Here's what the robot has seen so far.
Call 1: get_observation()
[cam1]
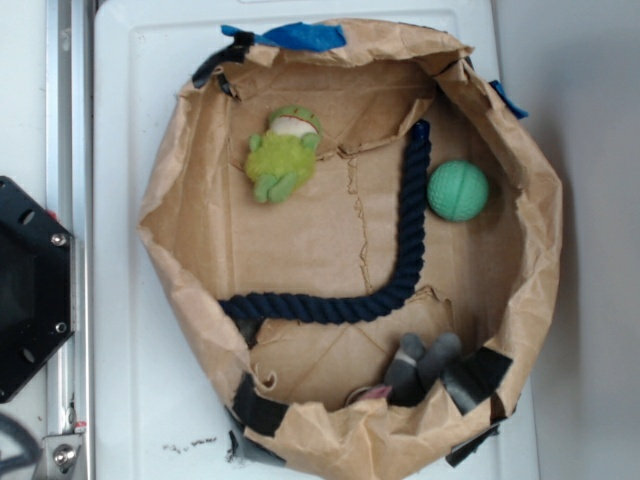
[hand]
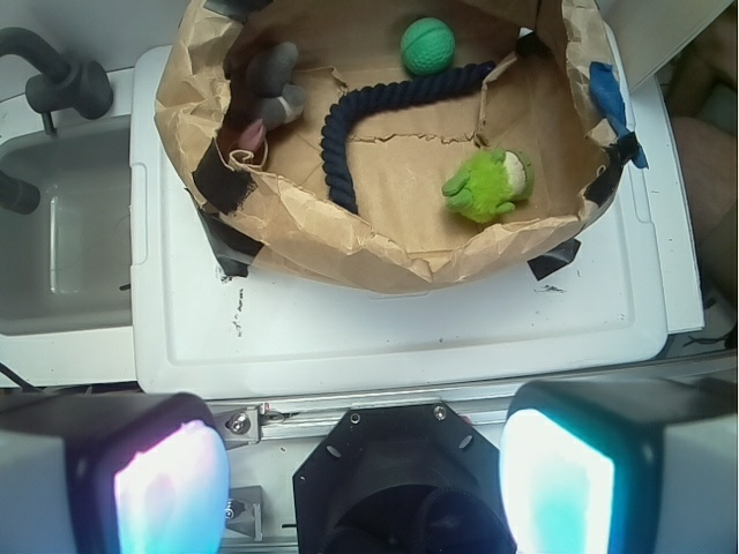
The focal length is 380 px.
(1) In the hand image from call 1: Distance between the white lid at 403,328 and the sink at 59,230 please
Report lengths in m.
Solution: ~0.319 meters
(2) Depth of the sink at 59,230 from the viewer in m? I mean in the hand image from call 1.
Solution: Somewhere near 0.331 meters.
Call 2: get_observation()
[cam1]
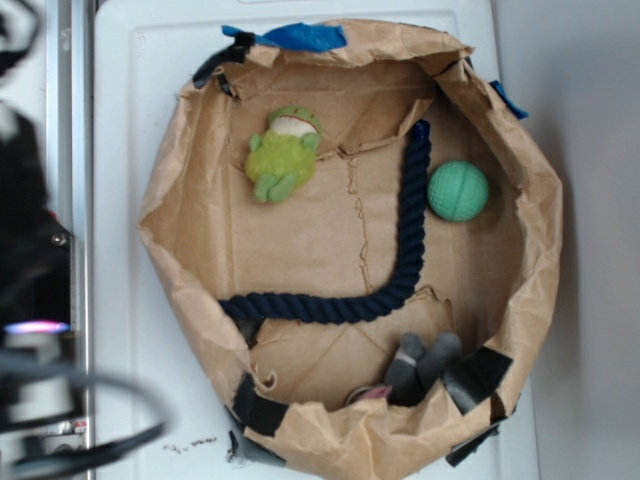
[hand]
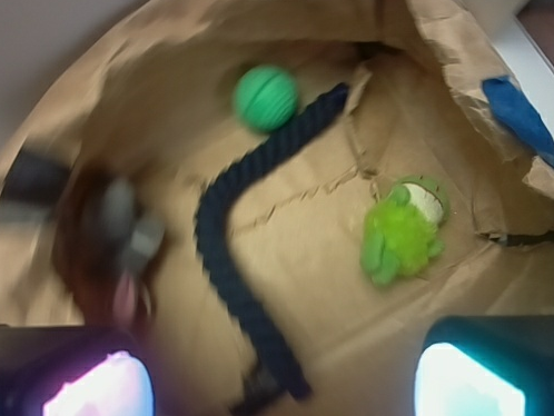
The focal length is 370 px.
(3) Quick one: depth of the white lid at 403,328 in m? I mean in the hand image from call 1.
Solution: Approximately 0.283 meters.
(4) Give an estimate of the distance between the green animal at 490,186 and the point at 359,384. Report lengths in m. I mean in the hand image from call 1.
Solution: The distance is about 0.167 meters.
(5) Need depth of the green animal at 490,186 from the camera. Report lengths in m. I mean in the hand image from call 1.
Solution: Estimated at 0.253 meters.
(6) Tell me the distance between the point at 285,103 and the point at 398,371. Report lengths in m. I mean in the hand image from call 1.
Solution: Roughly 0.214 meters in a straight line.
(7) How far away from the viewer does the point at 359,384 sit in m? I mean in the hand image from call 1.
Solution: Roughly 0.280 meters.
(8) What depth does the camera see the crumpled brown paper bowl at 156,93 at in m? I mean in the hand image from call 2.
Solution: About 0.232 meters.
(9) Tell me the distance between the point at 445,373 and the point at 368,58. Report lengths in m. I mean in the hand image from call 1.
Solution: Roughly 0.259 meters in a straight line.
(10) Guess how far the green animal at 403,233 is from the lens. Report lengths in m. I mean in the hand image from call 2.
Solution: 0.207 meters or so.
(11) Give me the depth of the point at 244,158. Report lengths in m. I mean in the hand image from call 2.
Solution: Looks like 0.249 meters.
